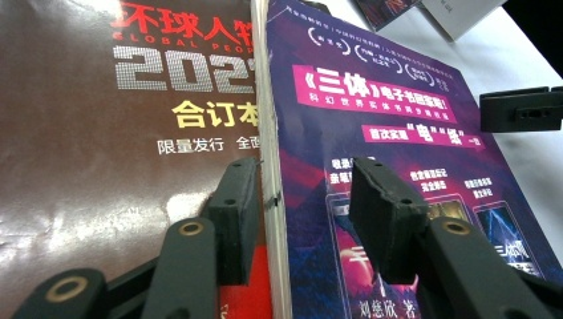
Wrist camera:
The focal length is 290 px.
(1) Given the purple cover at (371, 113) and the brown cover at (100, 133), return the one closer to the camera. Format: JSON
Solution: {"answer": "brown cover"}
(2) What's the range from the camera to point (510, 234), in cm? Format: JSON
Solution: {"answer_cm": 15.8}
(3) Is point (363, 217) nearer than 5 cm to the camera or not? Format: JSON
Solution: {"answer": false}
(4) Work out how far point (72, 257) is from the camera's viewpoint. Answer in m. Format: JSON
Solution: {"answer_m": 0.081}
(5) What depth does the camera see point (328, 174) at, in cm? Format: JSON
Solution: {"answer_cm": 12.0}
